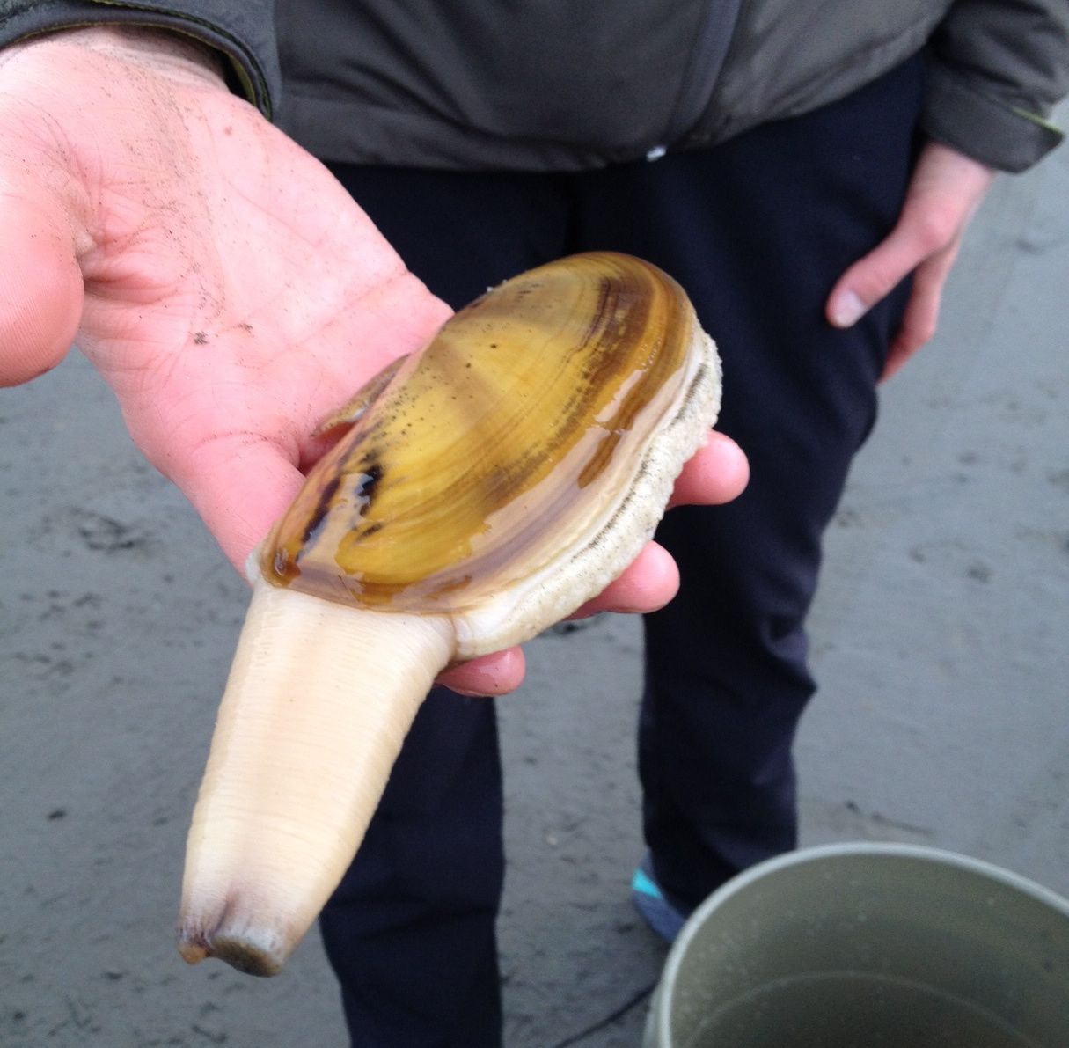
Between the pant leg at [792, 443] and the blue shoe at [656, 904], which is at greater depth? the blue shoe
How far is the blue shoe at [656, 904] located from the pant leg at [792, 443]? 1.8 feet
